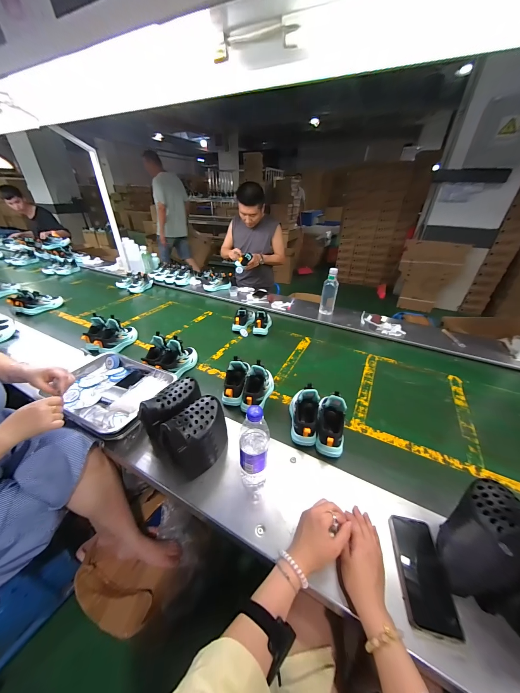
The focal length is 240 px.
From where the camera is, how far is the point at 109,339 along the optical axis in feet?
3.293

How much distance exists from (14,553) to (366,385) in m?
1.116

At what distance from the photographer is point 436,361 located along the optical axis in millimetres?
1134

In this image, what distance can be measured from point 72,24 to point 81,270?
5.322 feet

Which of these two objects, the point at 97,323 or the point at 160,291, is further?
the point at 160,291

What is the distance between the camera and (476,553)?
1.313ft

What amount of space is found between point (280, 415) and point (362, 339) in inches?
30.33

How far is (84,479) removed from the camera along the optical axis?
1.982 ft

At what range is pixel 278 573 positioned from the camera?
1.307 feet

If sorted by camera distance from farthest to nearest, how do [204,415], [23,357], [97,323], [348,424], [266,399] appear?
1. [23,357]
2. [97,323]
3. [266,399]
4. [348,424]
5. [204,415]

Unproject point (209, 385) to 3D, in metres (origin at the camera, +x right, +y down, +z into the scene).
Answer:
(-0.187, 0.146, 0.878)

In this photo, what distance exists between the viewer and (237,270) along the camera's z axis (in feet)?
5.337

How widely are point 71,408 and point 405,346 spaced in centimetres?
138.7

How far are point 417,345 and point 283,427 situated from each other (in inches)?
34.16

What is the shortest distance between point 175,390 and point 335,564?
495mm

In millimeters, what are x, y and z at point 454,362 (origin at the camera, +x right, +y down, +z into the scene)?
(900, 76, 1093)

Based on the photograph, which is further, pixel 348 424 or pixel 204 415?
pixel 348 424

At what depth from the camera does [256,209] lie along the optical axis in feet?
5.166

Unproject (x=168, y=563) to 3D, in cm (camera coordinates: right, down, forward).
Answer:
(-27.5, 65.5, 71.1)

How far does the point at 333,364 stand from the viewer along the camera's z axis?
99.5cm

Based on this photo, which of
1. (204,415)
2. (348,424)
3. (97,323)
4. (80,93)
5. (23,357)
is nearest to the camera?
(204,415)

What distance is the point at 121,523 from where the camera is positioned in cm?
67.7
